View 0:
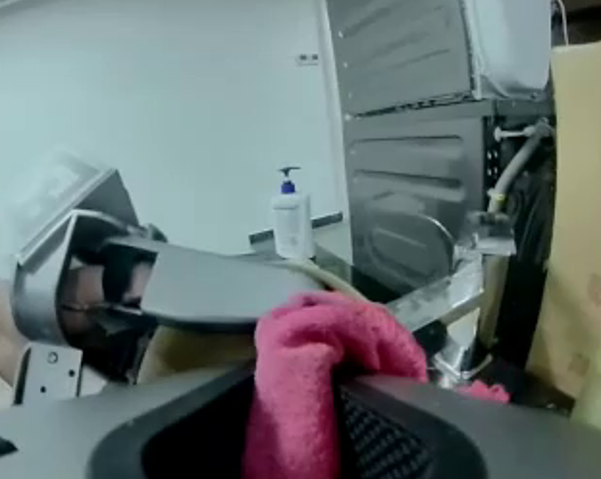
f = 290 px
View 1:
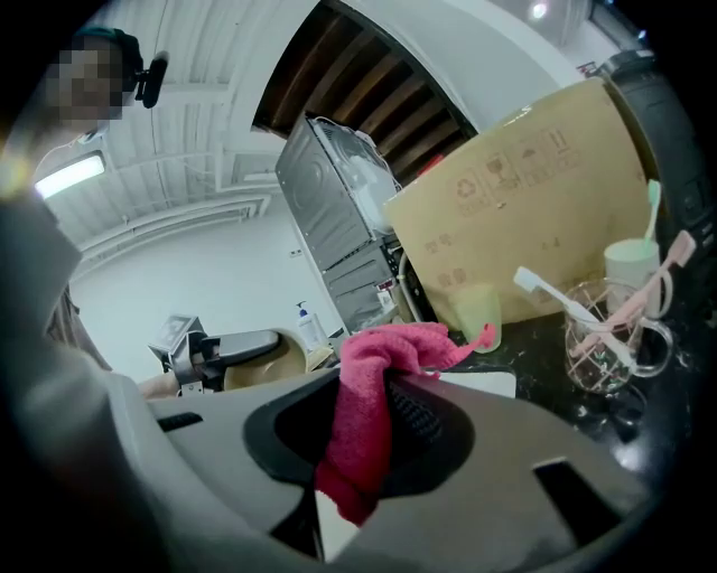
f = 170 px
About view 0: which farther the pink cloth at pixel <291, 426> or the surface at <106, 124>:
the surface at <106, 124>
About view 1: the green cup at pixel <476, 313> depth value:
23.0 cm
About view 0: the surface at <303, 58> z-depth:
213.5 cm
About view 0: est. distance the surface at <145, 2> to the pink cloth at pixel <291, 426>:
259.3 cm
